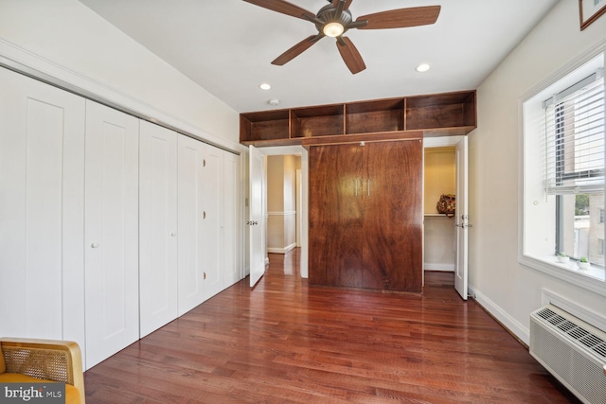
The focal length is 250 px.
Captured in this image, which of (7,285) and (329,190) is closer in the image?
(7,285)

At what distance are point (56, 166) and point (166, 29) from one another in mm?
1312

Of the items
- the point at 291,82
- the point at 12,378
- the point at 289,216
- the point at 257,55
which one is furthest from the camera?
the point at 289,216

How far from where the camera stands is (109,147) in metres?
1.96

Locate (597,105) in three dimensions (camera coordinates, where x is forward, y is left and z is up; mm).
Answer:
(1660, -1924, 632)

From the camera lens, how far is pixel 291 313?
276 cm

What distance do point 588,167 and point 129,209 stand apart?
344 cm

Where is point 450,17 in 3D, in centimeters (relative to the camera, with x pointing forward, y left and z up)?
(190, -110, 138)

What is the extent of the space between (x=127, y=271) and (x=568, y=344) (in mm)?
3109

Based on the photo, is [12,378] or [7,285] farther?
[7,285]

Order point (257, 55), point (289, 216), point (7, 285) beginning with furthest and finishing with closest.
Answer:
point (289, 216) → point (257, 55) → point (7, 285)

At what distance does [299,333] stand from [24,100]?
2.55 meters

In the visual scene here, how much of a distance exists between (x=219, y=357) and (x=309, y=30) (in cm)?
269

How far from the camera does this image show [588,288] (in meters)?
1.54

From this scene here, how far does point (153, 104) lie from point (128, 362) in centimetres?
215

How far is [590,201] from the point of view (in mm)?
1746

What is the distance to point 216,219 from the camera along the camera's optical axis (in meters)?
3.36

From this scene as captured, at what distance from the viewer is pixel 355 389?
162cm

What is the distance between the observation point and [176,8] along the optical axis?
1818 mm

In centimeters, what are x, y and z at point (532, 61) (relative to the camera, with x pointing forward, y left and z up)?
(205, -186, 114)

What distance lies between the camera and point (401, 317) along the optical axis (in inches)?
105

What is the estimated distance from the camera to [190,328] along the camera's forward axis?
7.97 ft

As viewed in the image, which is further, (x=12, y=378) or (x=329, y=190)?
(x=329, y=190)
